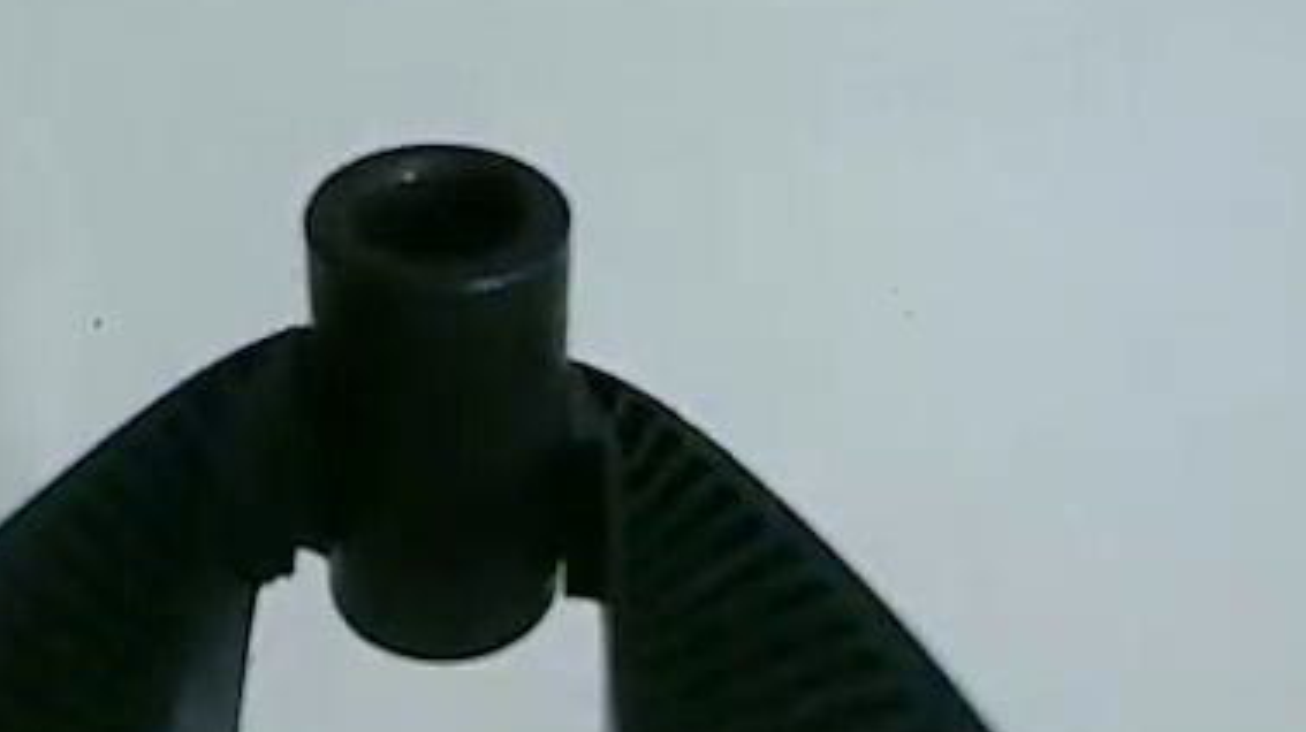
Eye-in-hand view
Input: Let me know the length of the upright black sleeve.
Output: approx. 4.4 cm
Input: To pick up the upright black sleeve, how wide is it across?
Output: approx. 2.4 cm
Input: the depth at the upright black sleeve?
Output: approx. 11.9 cm
